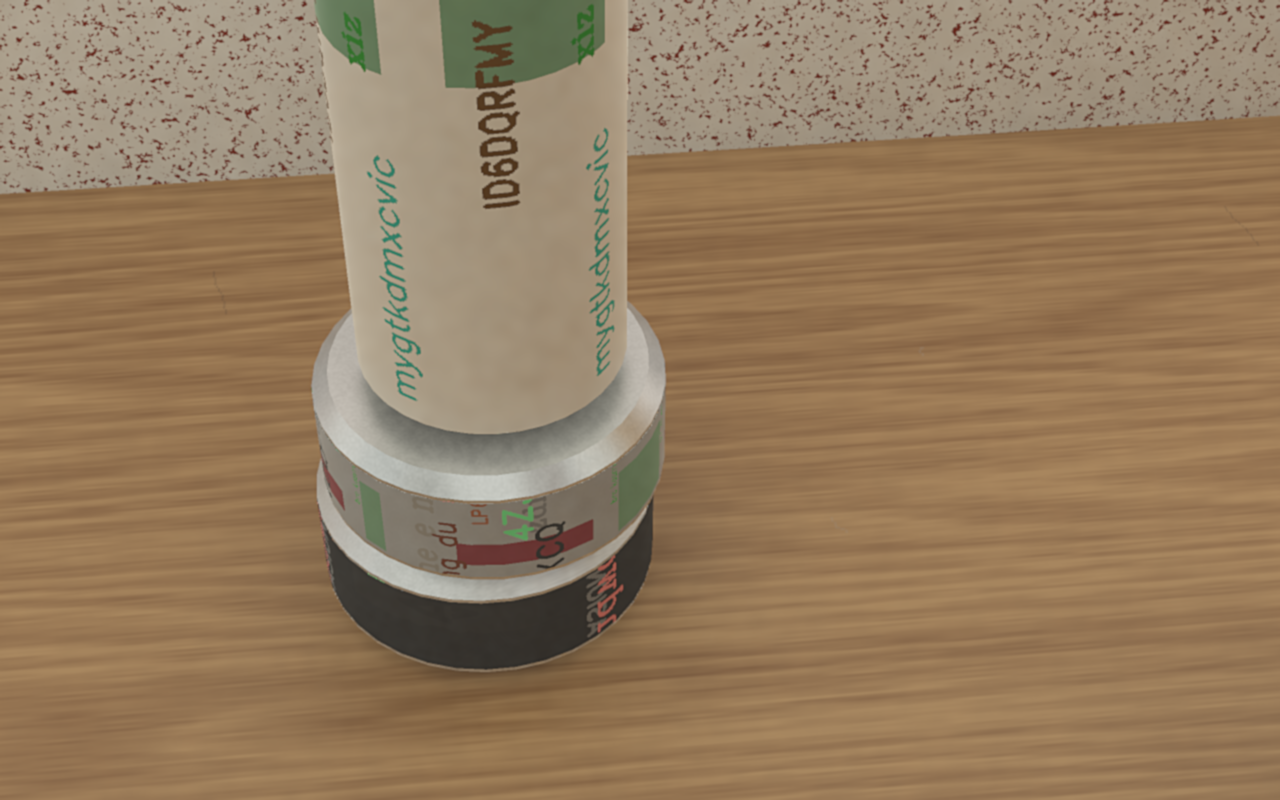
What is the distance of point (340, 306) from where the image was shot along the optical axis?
61.3 centimetres

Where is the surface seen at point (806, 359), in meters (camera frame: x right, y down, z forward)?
(0.048, -0.012, 0.597)

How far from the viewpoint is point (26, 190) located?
0.652 m

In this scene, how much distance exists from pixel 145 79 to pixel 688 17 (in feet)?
0.548

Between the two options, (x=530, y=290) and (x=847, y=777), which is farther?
(x=847, y=777)

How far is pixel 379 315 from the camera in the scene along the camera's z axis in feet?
1.489

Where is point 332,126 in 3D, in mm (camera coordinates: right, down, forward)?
(-65, -57, 432)

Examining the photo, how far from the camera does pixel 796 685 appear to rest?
1.677 ft

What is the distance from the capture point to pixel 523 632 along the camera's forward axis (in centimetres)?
50.0

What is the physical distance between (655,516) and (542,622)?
0.208 feet

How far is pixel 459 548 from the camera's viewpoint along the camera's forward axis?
47.7cm

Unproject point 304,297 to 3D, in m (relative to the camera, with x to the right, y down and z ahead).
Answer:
(-0.100, -0.031, 0.616)

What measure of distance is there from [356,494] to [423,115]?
4.37 inches

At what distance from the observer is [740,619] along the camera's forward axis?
0.526 m

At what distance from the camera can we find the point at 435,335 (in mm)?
448

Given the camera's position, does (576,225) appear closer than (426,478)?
Yes

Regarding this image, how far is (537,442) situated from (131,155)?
0.777 ft

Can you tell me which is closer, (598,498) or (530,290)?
(530,290)

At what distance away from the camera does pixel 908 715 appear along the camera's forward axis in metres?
0.505

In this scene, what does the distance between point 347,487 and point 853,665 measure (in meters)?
0.134

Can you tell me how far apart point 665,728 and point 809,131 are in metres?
0.241
